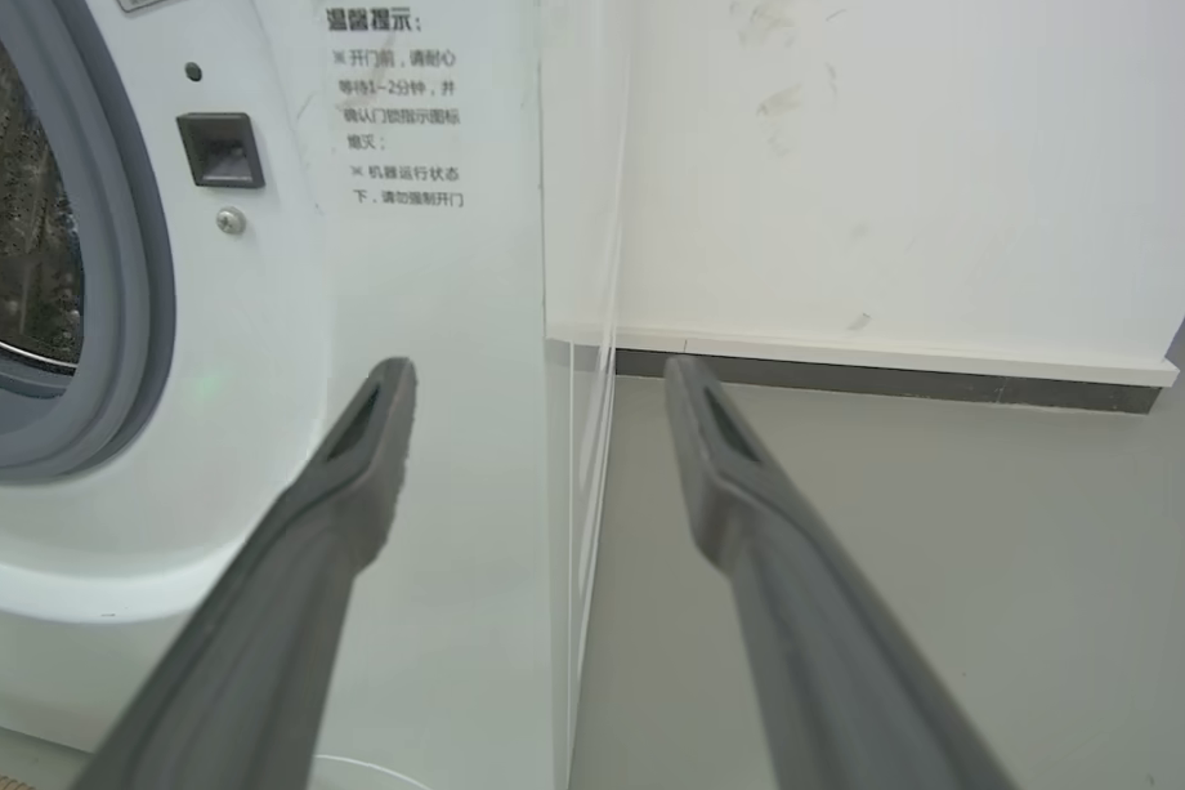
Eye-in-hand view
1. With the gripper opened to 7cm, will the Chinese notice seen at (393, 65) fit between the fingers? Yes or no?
Yes.
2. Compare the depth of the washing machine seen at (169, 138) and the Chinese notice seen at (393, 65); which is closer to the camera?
The Chinese notice.
